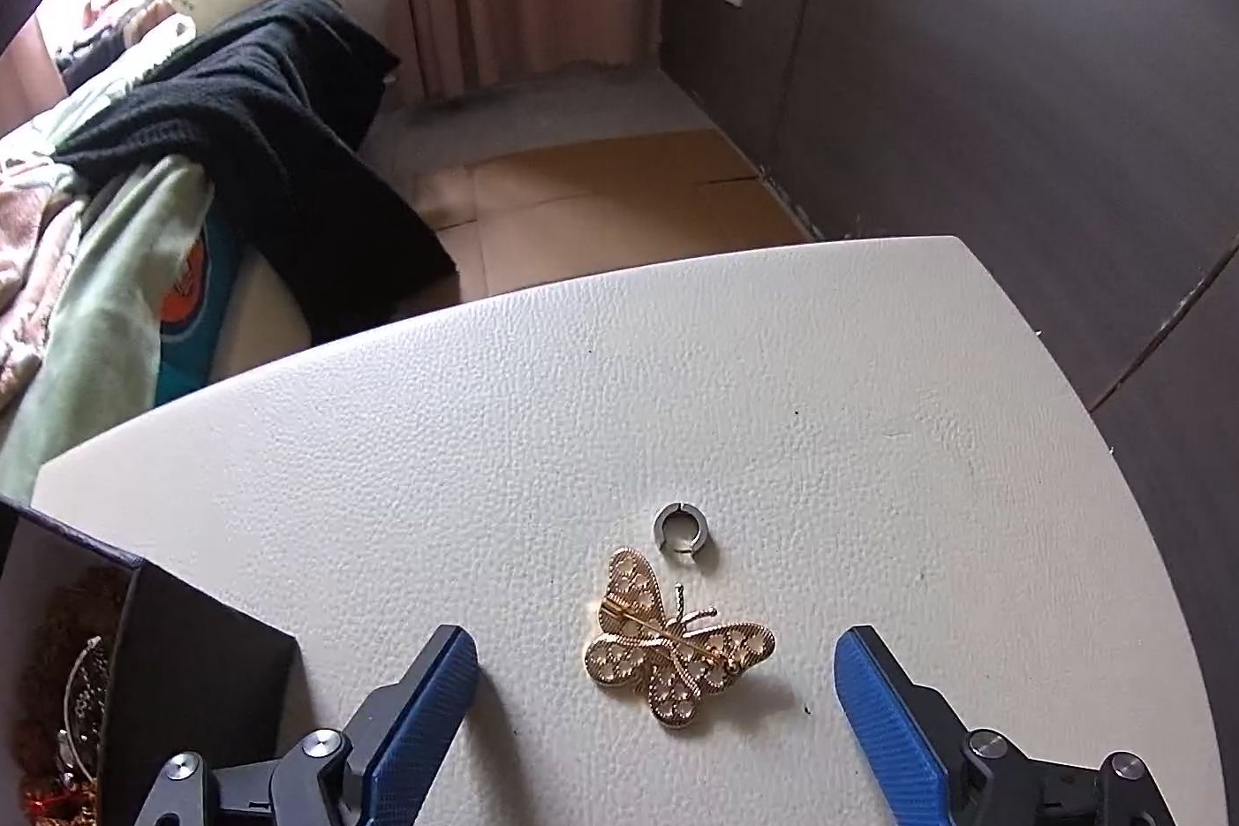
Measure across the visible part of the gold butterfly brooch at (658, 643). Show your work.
Real size ≈ 3.4 cm
Opposite edges: (598, 608), (730, 685)
Apparent size = √((730 − 598)² + (685 − 608)²) = 153 px
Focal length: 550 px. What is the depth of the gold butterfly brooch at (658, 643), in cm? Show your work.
Distance from the camera = focal length × real size ÷ apparent size = 550 × 3.4 ÷ 153 = 12.2 cm
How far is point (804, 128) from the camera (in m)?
0.75
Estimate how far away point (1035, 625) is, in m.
0.12
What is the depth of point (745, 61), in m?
0.82
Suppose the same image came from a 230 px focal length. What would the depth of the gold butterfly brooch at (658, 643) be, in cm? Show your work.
Distance from the camera = focal length × real size ÷ apparent size = 230 × 3.4 ÷ 153 = 5.1 cm
